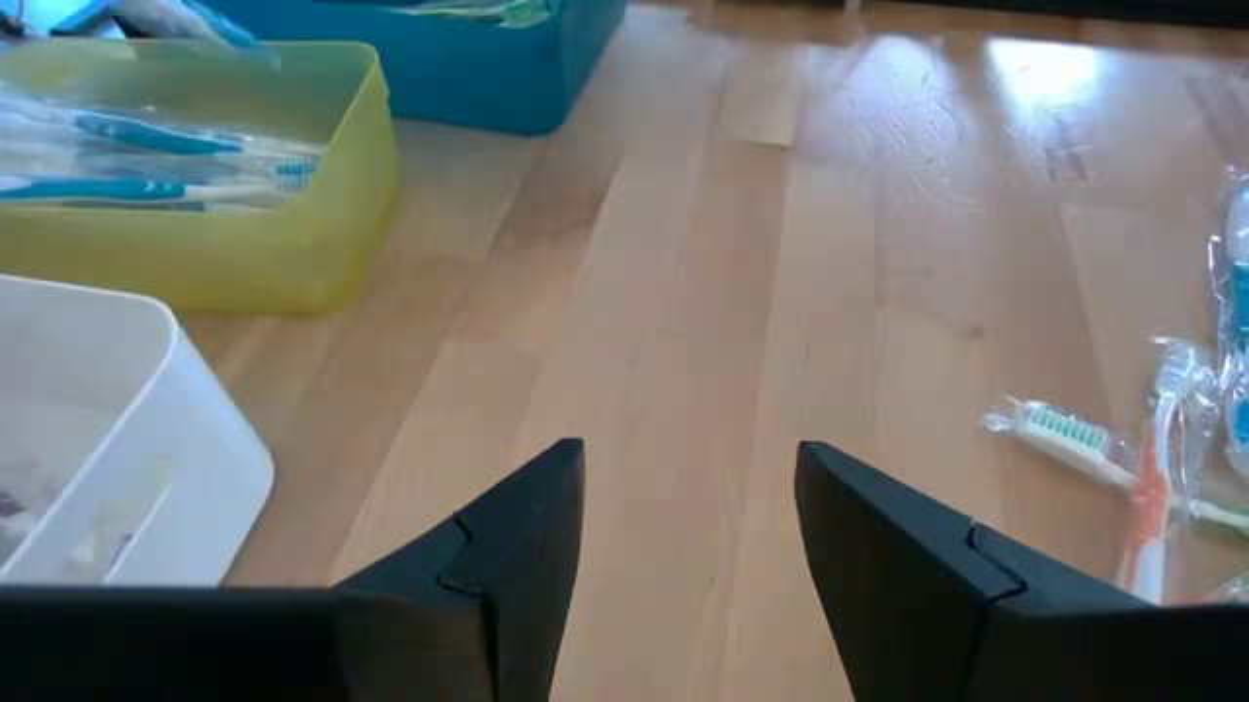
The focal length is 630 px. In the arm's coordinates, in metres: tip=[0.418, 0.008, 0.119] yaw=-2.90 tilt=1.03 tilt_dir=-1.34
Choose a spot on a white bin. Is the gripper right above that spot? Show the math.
White bin: pixel (137, 465)
Where the gripper would land: (659, 653)
Offset right in the image ≈ -0.147 m
Offset up in the image ≈ 0.033 m
Image right, in the arm's axes = (cos(yaw), sin(yaw)) = (cos(-2.90), sin(-2.90)) = (-0.971, -0.239)
Image up, in the arm's axes = (-sin(yaw), cos(yaw)) = (0.239, -0.971)
Move = offset right × image right + offset up × image up = -0.147 × (-0.971, -0.239) + 0.033 × (0.239, -0.971) = (0.151, 0.003) m
New position = tip + move = (0.418, 0.008) + (0.151, 0.003) = (0.569, 0.011) m
Length of the move = √(0.151² + 0.003²) = 0.151 m
Lined up (within 0.02 m)? 0.151 ≥ 0.02, so no
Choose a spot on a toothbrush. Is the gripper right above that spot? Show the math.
Toothbrush: pixel (1056, 431)
Where the gripper would land: (659, 653)
Offset right in the image ≈ 0.156 m
Offset up in the image ≈ 0.076 m
Image right, in the arm's axes = (cos(yaw), sin(yaw)) = (cos(-2.90), sin(-2.90)) = (-0.971, -0.239)
Image up, in the arm's axes = (-sin(yaw), cos(yaw)) = (0.239, -0.971)
Move = offset right × image right + offset up × image up = 0.156 × (-0.971, -0.239) + 0.076 × (0.239, -0.971) = (-0.133, -0.111) m
New position = tip + move = (0.418, 0.008) + (-0.133, -0.111) = (0.285, -0.103) m
Length of the move = √((-0.133)² + (-0.111)²) = 0.173 m
Lined up (within 0.02 m)? 0.173 ≥ 0.02, so no
